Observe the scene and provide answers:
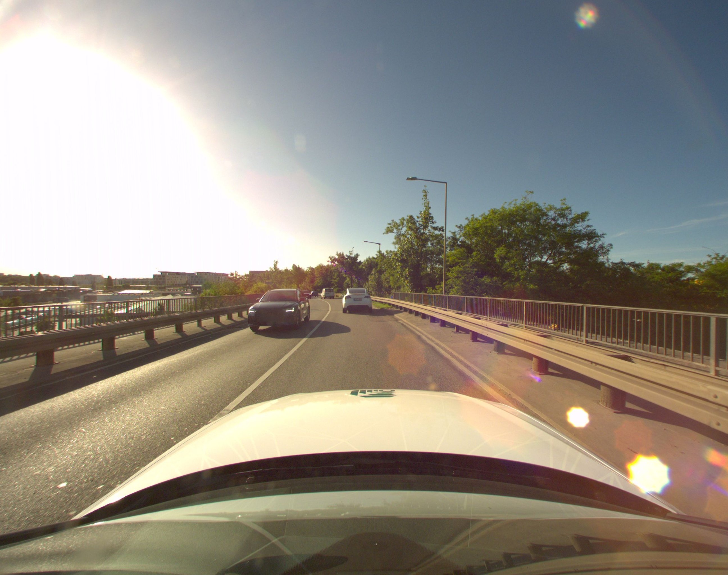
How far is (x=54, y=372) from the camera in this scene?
16.5 feet

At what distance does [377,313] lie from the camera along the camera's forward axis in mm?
16841

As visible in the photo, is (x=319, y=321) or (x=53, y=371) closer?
(x=53, y=371)

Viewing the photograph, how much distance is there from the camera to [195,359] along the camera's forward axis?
6.12 m

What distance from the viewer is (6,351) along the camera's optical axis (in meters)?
4.59

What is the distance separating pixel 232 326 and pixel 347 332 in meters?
5.64

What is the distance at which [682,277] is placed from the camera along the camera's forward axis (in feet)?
71.4

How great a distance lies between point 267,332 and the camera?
9.85m

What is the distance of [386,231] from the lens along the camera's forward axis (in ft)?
102

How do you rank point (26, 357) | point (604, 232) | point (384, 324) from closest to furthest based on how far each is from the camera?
point (26, 357) < point (384, 324) < point (604, 232)

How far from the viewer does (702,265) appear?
20737 millimetres

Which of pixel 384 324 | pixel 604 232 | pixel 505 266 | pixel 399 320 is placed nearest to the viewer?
pixel 384 324

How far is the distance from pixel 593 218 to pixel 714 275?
8.58m

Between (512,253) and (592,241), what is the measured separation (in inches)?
243

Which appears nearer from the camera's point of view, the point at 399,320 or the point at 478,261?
the point at 399,320

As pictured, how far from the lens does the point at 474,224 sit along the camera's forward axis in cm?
1890

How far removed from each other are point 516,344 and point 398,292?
2505 cm

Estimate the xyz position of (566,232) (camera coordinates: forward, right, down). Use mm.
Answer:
(19193, 13898, -3750)

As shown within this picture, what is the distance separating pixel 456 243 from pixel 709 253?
23.6 m

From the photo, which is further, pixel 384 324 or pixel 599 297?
pixel 599 297

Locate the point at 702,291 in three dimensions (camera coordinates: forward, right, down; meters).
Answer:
(17.92, 21.96, 0.33)

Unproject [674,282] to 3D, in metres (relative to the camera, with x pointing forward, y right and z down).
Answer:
(22.08, 24.76, -0.26)

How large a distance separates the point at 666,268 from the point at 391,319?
83.8 feet
